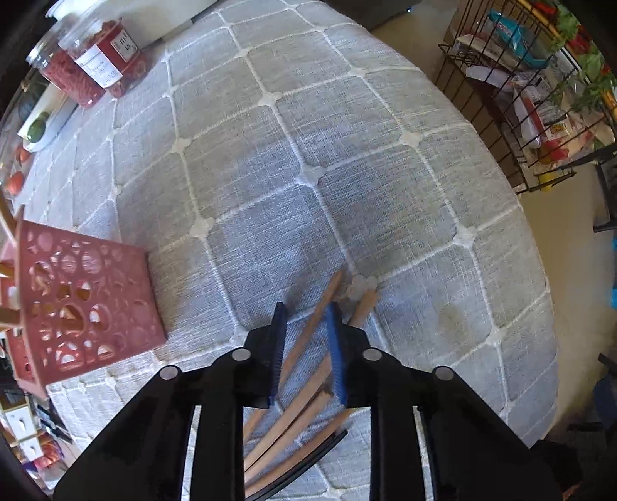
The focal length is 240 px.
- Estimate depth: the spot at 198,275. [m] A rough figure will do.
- 0.13 m.
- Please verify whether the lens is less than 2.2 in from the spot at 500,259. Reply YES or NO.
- NO
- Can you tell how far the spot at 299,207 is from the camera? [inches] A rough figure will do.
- Its depth is about 5 in.
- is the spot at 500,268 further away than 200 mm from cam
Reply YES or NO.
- NO
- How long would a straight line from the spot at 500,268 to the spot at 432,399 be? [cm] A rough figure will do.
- Best guess: 11 cm.
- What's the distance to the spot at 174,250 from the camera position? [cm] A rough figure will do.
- Approximately 13 cm.
